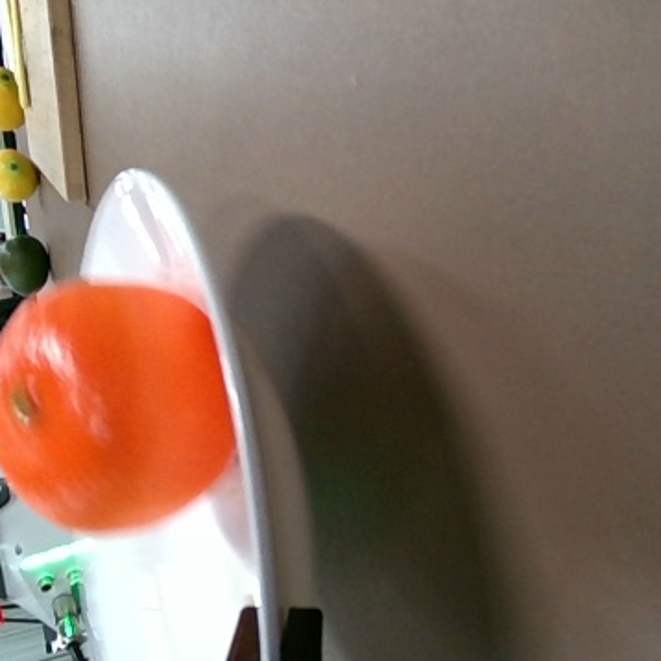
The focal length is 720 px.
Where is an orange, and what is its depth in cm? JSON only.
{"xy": [108, 421], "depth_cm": 17.8}
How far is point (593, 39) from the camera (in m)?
0.102
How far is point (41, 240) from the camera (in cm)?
104.2
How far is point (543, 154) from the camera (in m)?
0.115
